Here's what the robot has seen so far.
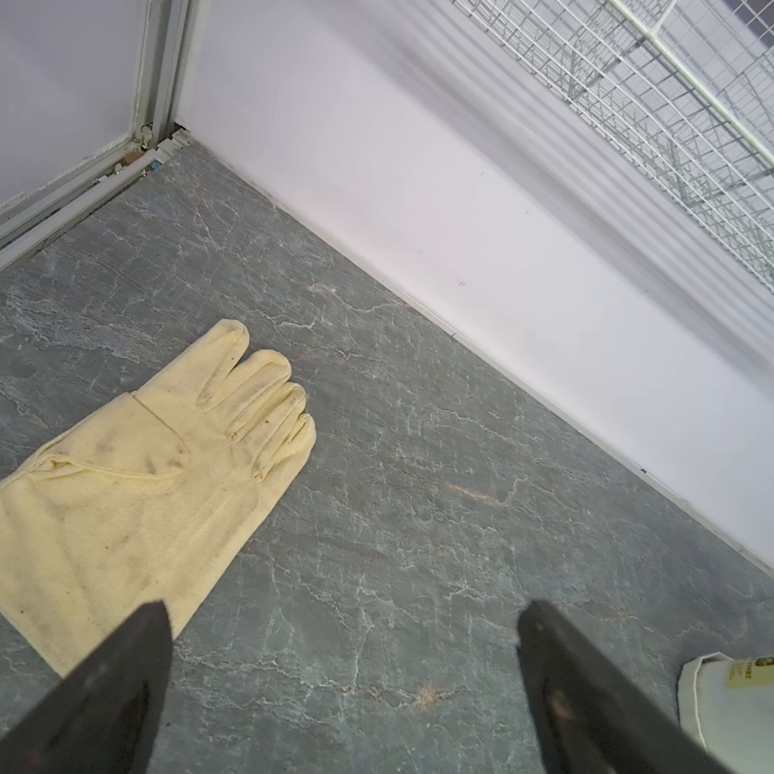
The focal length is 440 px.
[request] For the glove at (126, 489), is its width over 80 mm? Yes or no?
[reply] Yes.
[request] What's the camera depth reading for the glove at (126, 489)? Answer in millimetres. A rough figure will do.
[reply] 288 mm.
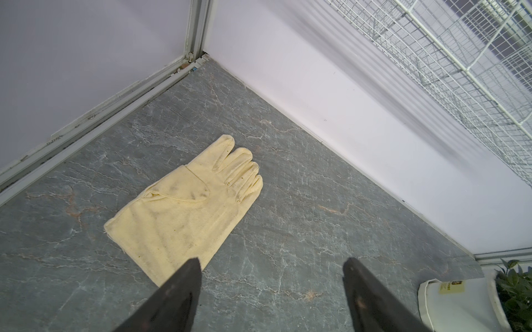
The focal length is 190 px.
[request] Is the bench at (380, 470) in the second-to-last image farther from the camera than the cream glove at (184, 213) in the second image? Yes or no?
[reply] Yes.
